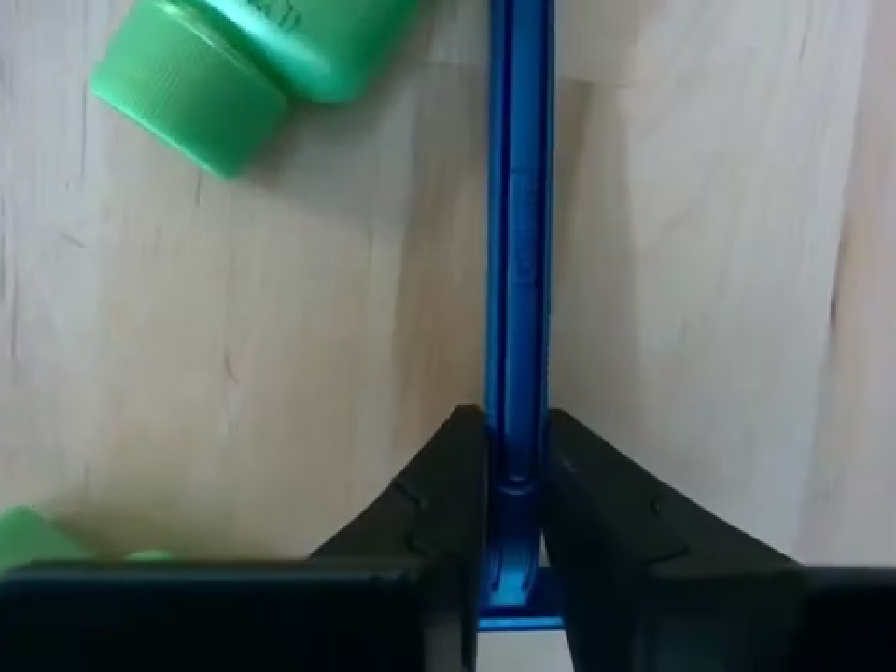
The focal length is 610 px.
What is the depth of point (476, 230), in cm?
10.0
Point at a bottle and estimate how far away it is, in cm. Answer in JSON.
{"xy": [211, 62], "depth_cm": 8.0}
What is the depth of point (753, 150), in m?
0.104
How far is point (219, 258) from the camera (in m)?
0.096
